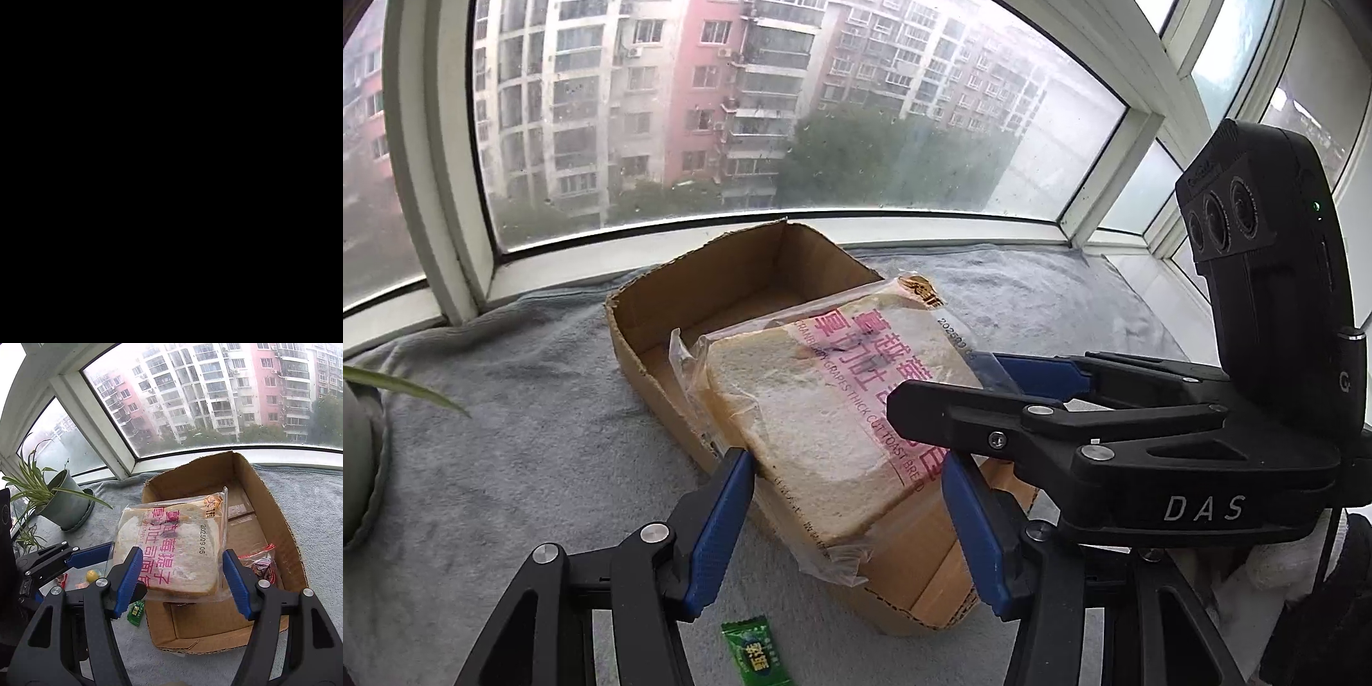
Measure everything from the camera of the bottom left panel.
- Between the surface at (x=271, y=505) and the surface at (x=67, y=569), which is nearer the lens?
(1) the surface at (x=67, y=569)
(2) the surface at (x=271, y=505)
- (1) the surface at (x=67, y=569)
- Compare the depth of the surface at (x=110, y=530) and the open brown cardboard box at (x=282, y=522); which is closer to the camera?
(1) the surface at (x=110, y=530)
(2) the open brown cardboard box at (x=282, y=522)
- (2) the open brown cardboard box at (x=282, y=522)
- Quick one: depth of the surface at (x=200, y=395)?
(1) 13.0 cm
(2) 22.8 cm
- (2) 22.8 cm
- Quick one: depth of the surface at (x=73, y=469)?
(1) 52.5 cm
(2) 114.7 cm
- (1) 52.5 cm
